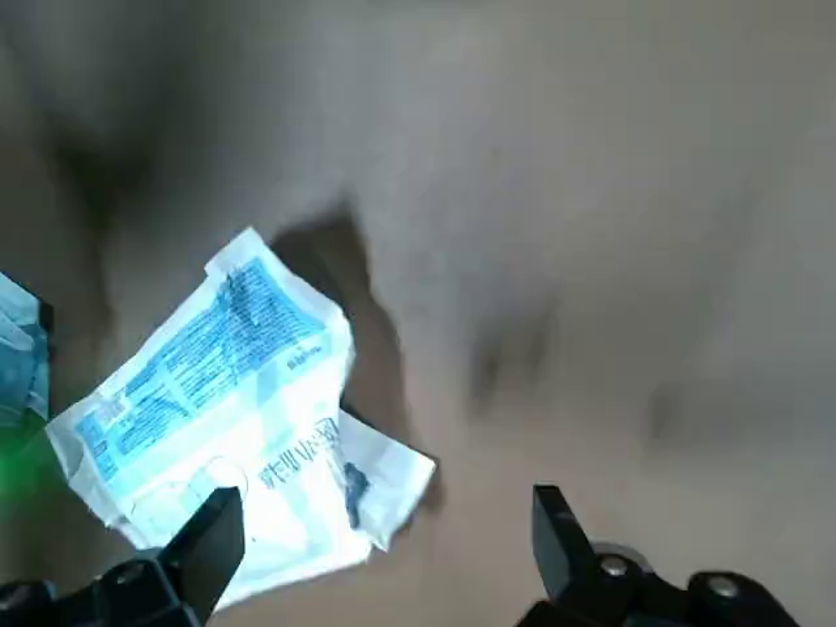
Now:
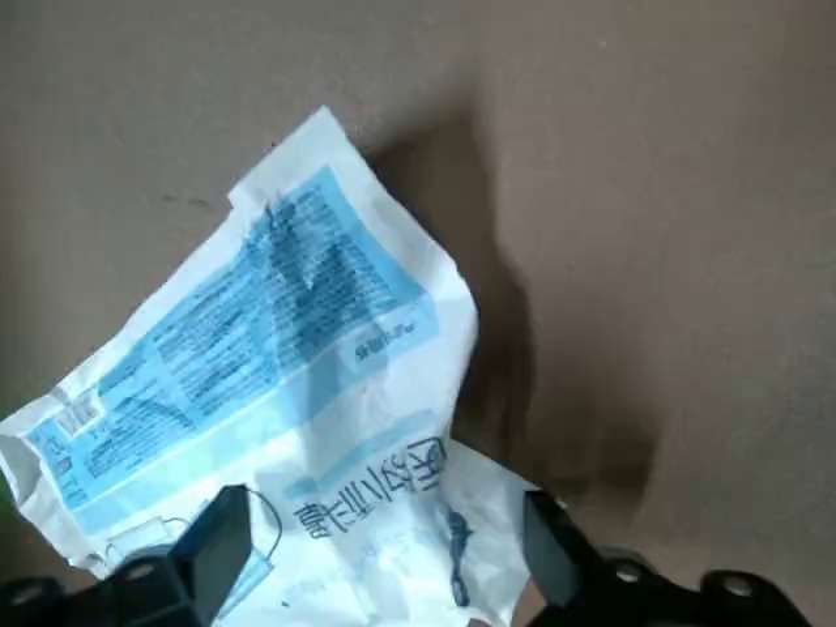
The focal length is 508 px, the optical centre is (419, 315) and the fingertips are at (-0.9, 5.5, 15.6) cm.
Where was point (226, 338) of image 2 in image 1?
[209, 356]
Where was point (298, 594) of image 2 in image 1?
[261, 531]
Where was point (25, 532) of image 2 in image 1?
[73, 500]
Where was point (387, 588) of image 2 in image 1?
[315, 521]
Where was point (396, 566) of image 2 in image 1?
[318, 505]
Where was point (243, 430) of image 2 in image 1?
[221, 417]
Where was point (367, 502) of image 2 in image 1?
[298, 463]
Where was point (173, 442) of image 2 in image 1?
[176, 427]
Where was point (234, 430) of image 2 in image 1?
[215, 417]
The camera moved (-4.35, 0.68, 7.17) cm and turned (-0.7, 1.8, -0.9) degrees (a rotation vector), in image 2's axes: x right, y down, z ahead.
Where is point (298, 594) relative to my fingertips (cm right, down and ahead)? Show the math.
In image 1: (261, 531)
Lens distortion: small
Without the rotation = (261, 531) rotated by (0.7, -1.8, 0.9) degrees = (241, 523)
Disparity in y = 523 - 594 = -71 px
Pixels from centre = 523 - 315 = 208 px
Depth = (focal length × move down - pixels from centre × move ahead) / disparity = (508 × 0.68 - 208 × 7.17) / (-71) = (345.44 - 1491.36) / (-71) = -1145.92 / (-71) = 16.1 cm
Right of the camera ≈ -3.9 cm
Down from the camera ≈ 9.0 cm
From the fingertips = (right, down, depth) - fingertips = (-3.9, 9.0, 16.1) - (-0.9, 5.5, 15.6) = (-3.0, 3.5, 0.5) cm
Between the fingers? no
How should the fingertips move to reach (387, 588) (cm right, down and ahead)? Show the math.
In image 1: (315, 521)
Lens distortion: small
Without the rotation = (315, 521) rotated by (0.7, -1.8, 0.9) degrees = (296, 513)
Disparity in x = 296 - 387 = -91 px
Pixels from centre = 296 - 419 = -123 px
Depth = (focal length × move right - pixels from centre × move ahead) / disparity = (508 × (-4.35) - (-123) × 7.17) / (-91) = (-2209.8 - (-881.91)) / (-91) = -1327.89 / (-91) = 14.6 cm
Right of the camera = (x - centre x) × depth / focal length = (387 - 419) × 14.6 / 508 = -0.9 cm
Down from the camera = (y - centre y) × depth / focal length = (588 - 315) × 14.6 / 508 = 7.8 cm
From the fingertips = (right, down, depth) - fingertips = (-0.9, 7.8, 14.6) - (-0.9, 5.5, 15.6) = (0.0, 2.3, -1.0) cm
Between the fingers? no
